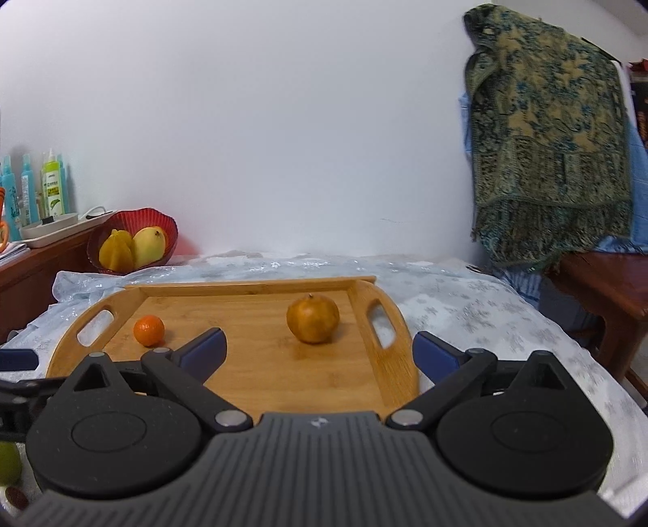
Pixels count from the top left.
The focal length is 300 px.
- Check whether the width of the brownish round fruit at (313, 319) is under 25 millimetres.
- Nope
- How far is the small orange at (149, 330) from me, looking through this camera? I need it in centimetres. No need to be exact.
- It's roughly 28 centimetres from the lens.
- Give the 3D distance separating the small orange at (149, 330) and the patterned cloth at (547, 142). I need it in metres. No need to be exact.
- The distance is about 0.83 metres.
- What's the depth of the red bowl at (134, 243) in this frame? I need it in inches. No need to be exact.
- Around 20 inches.
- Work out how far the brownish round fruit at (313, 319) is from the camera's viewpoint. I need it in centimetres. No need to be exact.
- Roughly 29 centimetres.
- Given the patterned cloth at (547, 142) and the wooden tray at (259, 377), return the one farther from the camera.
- The patterned cloth is the farther one.
